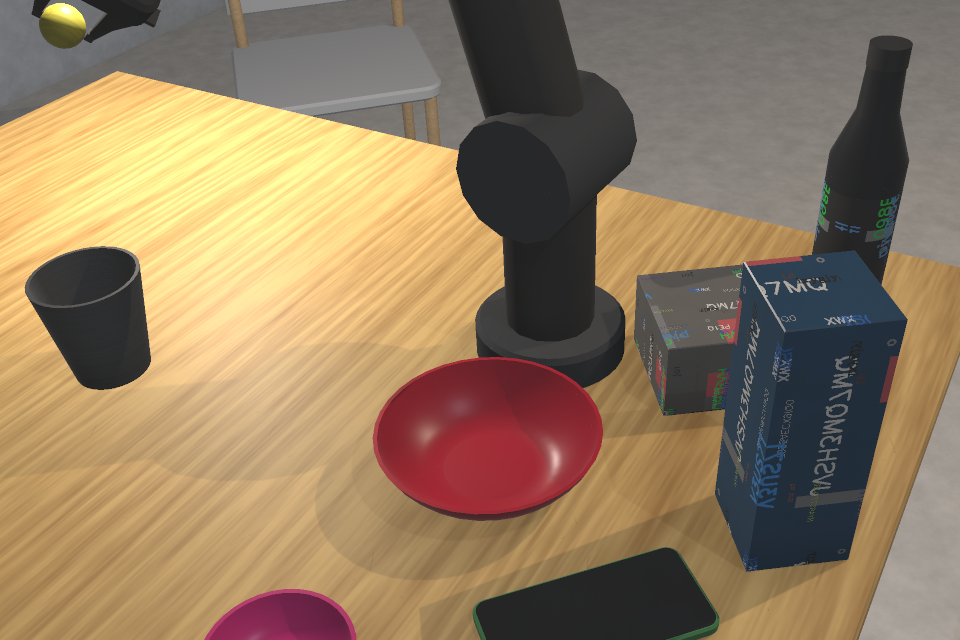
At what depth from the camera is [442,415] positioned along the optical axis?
2.499 ft

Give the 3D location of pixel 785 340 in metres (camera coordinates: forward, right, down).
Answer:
(0.535, 0.162, 0.011)

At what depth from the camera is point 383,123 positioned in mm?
3094

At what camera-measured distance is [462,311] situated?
0.893 metres

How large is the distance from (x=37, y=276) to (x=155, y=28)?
3.292 meters

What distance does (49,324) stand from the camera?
78.4cm

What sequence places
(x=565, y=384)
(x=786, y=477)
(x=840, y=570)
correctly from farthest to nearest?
(x=565, y=384) > (x=840, y=570) > (x=786, y=477)

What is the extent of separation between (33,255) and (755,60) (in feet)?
9.238

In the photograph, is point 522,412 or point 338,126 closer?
point 522,412

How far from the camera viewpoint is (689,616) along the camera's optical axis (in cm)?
61.1

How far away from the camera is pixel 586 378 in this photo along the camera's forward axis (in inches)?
31.09

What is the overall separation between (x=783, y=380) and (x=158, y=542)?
0.429 m

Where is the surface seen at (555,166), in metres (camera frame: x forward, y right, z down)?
(0.673, 0.051, -0.103)

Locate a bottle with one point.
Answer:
(868, 163)

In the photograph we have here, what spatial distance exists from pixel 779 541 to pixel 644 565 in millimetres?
85

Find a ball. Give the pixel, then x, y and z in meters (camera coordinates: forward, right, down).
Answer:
(62, 26), at (0.968, -0.402, -0.282)

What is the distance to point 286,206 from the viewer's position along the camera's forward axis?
106.2cm

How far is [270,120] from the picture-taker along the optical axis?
4.062 feet
